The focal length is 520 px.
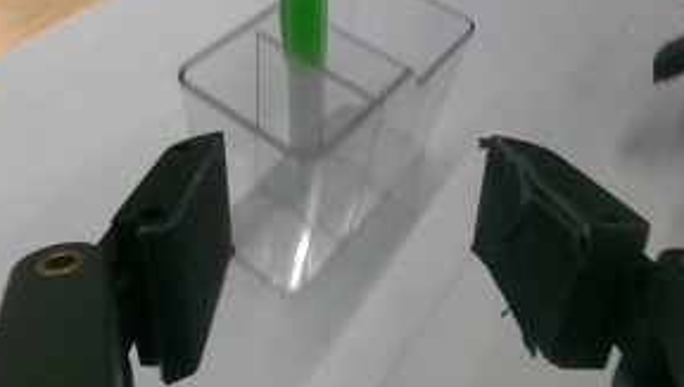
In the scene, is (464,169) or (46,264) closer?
(46,264)

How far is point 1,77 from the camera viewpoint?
30.2cm

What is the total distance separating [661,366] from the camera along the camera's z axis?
0.239 feet

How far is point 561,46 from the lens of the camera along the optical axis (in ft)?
1.264

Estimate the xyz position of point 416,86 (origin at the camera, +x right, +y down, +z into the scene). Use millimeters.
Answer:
(30, -42, 209)

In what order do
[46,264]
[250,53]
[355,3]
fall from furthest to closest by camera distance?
[355,3]
[250,53]
[46,264]

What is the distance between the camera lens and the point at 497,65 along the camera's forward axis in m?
0.362

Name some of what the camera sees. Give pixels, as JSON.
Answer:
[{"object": "holder", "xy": [340, 212]}, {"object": "green-capped tube", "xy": [305, 3]}]

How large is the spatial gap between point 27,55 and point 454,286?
289 mm

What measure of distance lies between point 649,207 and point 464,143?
4.38 inches

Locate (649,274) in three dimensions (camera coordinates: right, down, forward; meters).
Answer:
(0.047, 0.012, 0.079)

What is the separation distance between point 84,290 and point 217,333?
16.5cm

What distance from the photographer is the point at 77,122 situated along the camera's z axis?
28.9 cm

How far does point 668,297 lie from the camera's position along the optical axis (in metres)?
0.072

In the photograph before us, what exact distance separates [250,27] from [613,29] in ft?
1.069

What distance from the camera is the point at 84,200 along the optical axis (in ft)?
0.847

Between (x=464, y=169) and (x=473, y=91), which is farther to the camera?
(x=473, y=91)

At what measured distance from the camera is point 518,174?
0.332 feet
